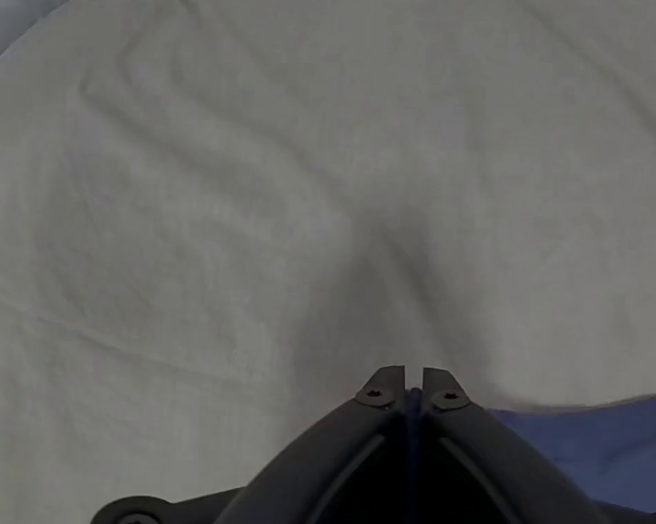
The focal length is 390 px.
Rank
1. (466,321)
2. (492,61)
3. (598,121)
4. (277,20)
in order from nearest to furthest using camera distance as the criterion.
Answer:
1. (466,321)
2. (598,121)
3. (492,61)
4. (277,20)

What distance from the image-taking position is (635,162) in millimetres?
222

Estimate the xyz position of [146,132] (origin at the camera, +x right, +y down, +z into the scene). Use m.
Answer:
(-0.153, -0.098, 0.294)

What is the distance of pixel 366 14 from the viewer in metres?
0.375

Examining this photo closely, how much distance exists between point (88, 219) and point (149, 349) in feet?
0.384

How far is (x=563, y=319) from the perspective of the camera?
177mm

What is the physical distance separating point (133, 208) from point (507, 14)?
1.437 feet

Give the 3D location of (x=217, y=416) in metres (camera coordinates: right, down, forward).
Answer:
(-0.056, 0.075, 0.182)

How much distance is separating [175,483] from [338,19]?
0.427m

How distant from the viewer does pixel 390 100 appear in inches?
11.08

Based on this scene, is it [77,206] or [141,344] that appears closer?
[141,344]

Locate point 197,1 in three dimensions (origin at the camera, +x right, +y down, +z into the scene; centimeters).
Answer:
(-20.2, -34.5, 45.3)

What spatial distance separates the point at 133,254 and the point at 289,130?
0.137 metres

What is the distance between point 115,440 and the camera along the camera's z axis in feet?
0.592

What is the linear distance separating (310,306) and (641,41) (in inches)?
19.59

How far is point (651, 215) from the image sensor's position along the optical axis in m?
0.198

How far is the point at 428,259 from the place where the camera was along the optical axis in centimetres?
20.6

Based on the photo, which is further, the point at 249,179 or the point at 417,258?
the point at 249,179

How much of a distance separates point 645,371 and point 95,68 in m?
0.568

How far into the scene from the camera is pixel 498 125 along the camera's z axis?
0.835ft

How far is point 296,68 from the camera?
1.047ft

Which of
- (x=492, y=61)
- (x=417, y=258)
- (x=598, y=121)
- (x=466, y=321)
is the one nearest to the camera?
(x=466, y=321)

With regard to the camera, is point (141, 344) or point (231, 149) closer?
point (141, 344)
